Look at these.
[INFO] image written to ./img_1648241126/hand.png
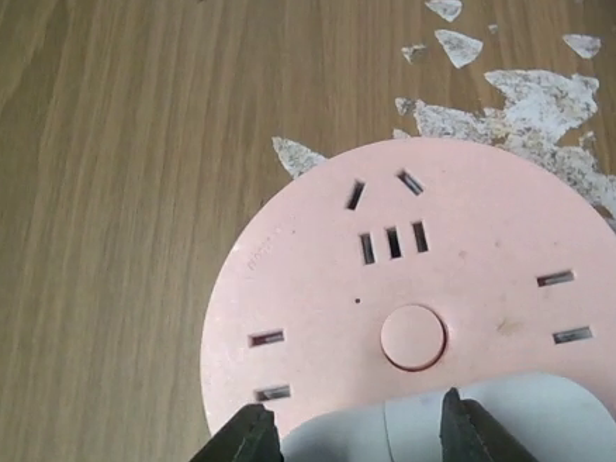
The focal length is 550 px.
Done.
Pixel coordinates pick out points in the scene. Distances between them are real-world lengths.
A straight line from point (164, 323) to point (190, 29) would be 0.112 m long.
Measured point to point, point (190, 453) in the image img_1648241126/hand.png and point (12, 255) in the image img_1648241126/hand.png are 0.097 m apart.
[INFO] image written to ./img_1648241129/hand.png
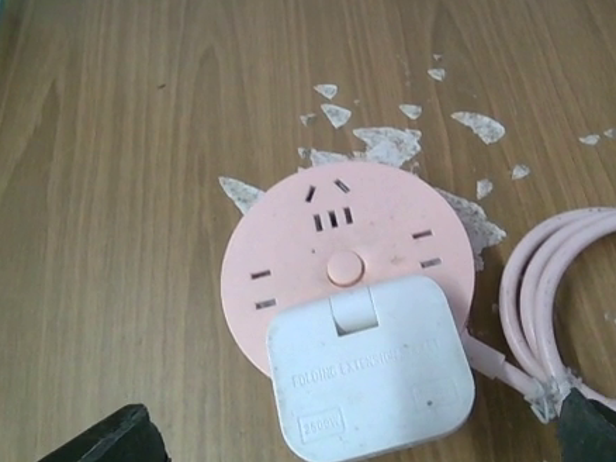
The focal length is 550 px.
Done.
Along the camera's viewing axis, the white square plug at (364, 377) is 0.179 m out.
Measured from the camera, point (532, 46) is 0.283 m away.
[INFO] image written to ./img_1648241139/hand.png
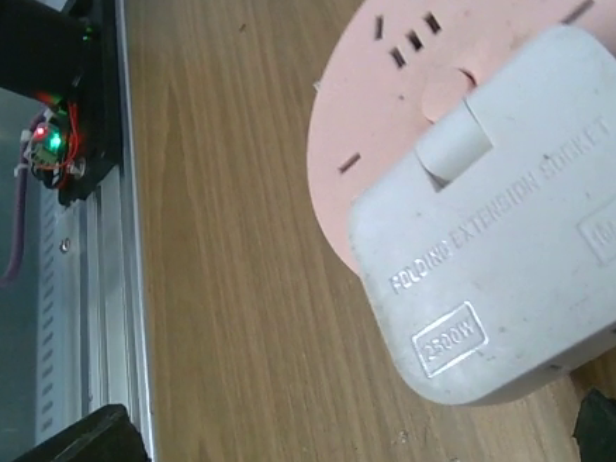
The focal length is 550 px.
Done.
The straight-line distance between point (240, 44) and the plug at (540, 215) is 0.211 m.
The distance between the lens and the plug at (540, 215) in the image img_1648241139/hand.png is 0.091 m.
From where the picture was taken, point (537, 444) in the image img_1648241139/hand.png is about 0.127 m away.
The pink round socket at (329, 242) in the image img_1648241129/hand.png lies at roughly 0.220 m from the camera.
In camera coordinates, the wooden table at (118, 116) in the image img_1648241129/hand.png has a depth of 0.310 m.
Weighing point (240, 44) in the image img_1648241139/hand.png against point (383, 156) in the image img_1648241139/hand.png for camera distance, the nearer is point (383, 156) in the image img_1648241139/hand.png.
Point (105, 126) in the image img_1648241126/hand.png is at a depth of 0.206 m.
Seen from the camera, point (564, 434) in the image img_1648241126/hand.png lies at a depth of 0.084 m.
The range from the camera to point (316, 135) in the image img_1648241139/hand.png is 0.165 m.
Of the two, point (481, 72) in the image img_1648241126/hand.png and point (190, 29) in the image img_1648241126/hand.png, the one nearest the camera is point (481, 72) in the image img_1648241126/hand.png.
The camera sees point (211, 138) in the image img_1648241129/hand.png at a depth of 0.292 m.
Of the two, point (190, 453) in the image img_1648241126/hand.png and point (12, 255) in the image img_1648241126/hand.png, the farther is point (12, 255) in the image img_1648241126/hand.png.
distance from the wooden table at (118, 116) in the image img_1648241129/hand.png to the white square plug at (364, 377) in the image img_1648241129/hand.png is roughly 0.209 m
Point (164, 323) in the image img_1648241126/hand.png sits 0.170 m from the camera.
